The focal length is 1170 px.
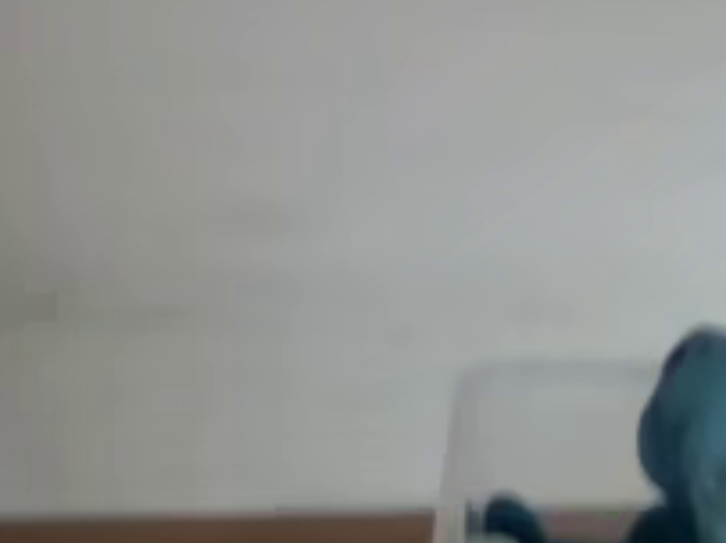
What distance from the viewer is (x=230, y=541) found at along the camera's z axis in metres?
0.635

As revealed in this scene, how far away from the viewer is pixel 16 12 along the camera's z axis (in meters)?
0.598

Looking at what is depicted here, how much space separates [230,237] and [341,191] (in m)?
0.065

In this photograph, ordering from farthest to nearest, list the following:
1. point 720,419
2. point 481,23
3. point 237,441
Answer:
point 237,441 > point 481,23 > point 720,419

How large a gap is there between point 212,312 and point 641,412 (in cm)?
24.8

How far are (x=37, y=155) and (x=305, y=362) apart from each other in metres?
0.182

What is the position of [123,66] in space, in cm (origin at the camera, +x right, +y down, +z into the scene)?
(-12.4, -10.7, 60.5)

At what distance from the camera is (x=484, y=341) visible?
25.30 inches

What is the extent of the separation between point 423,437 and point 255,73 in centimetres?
22.2

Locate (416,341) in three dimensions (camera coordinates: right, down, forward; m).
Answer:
(0.030, 0.038, 0.643)

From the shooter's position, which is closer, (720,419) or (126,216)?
(720,419)

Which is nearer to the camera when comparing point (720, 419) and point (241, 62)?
point (720, 419)

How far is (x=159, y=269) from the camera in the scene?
2.076 feet

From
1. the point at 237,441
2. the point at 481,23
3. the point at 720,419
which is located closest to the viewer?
the point at 720,419

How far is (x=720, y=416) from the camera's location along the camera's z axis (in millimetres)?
396

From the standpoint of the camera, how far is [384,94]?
23.97 inches

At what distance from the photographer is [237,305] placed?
0.637 metres

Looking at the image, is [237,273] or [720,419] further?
[237,273]

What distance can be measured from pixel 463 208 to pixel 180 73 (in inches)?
6.50

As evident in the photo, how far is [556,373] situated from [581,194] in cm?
15.5

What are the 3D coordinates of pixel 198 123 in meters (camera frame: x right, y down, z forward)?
(-0.086, -0.078, 0.613)

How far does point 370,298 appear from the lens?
63.7 centimetres

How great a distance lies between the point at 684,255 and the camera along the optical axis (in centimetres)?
63.0
